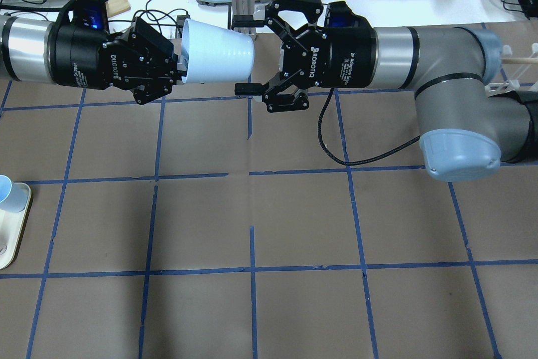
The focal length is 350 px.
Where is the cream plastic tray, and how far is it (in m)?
(2, 219), 0.867 m
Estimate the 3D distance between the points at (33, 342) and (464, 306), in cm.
92.2
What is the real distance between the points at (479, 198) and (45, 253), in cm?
104.1
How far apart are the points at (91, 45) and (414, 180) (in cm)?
75.9
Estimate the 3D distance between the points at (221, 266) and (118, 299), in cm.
23.9
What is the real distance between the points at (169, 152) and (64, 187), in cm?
28.3
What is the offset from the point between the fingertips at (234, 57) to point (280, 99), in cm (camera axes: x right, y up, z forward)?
6.4, -4.3, 5.2
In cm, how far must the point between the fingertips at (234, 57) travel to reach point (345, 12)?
16.7
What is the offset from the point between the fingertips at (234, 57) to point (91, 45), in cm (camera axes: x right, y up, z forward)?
-16.8, 0.0, -4.2
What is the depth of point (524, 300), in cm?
73.5
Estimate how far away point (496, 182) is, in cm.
83.7
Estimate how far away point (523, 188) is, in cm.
83.2
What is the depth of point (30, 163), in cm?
93.7
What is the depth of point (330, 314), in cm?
74.1
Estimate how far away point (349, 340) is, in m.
0.715
